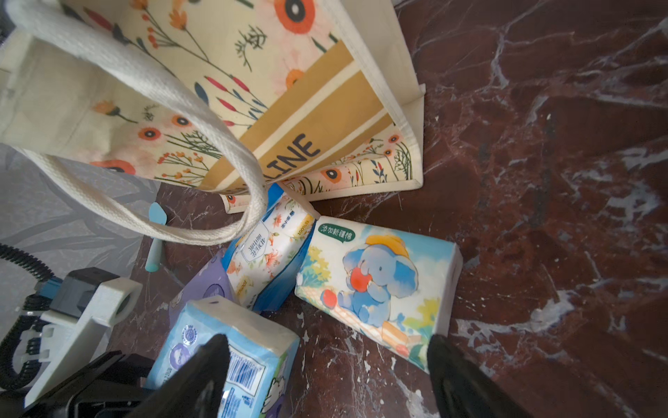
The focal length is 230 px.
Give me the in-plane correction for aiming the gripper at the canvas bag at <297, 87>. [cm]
2 cm left, 9 cm up
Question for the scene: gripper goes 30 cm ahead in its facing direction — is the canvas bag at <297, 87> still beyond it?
no
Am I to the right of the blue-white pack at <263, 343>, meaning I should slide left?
yes
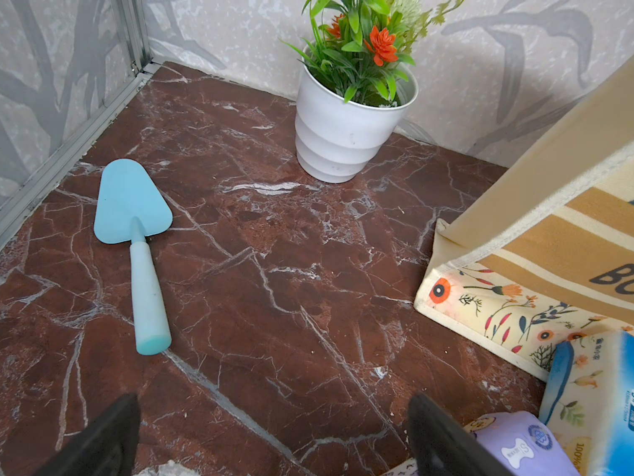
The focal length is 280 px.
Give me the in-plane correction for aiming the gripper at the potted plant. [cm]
8 cm right, 9 cm up
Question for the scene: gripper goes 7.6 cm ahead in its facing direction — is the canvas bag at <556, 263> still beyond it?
yes
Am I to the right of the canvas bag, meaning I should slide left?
no
